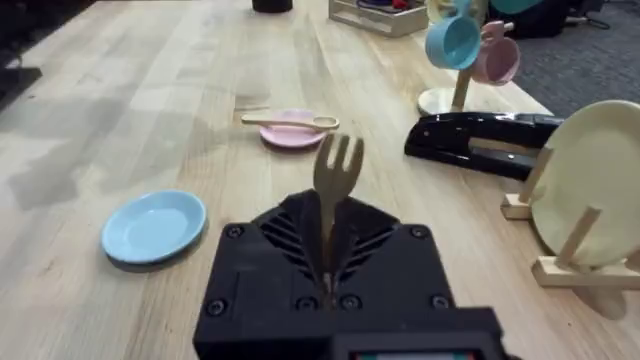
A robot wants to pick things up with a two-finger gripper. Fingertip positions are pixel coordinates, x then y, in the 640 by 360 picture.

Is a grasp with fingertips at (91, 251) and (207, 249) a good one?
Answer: Yes

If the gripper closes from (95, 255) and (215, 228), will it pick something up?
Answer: Yes

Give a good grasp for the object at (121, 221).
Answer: [[98, 254], [212, 210]]

